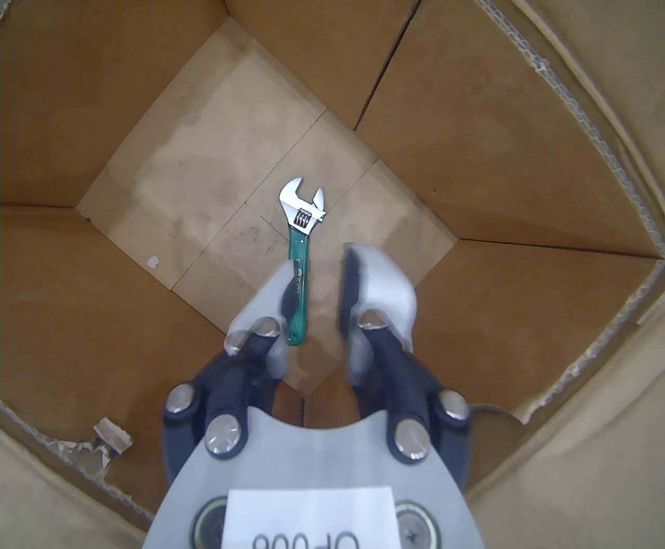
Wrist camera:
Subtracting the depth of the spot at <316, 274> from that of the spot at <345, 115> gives -3.7 cm.
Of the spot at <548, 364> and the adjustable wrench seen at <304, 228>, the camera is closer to the spot at <548, 364>.
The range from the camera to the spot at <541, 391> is 9.9 cm.
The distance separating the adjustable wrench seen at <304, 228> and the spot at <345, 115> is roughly 10.1 cm.
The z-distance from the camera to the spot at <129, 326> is 17.3 cm.
